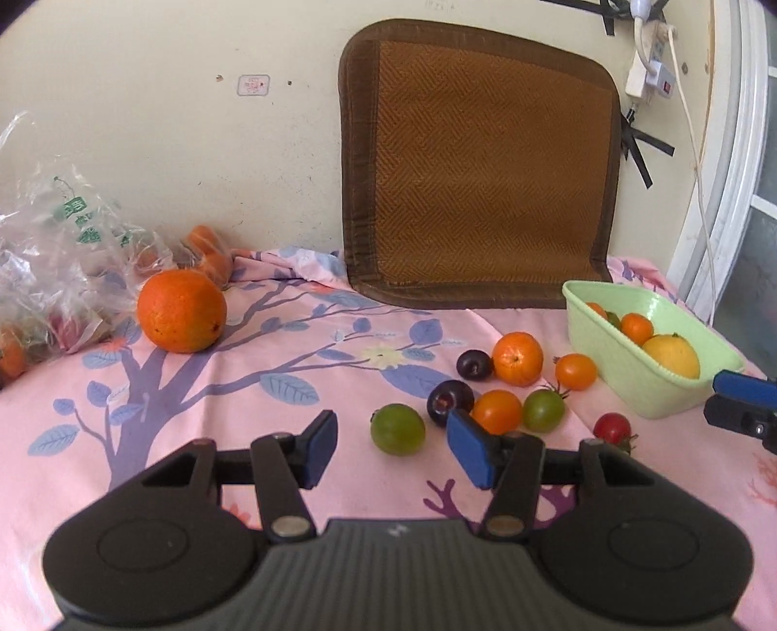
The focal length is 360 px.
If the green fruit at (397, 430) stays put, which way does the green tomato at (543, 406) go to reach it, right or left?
left

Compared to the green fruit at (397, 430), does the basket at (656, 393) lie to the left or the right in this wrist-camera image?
right

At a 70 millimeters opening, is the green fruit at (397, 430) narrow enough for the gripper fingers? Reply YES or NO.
YES

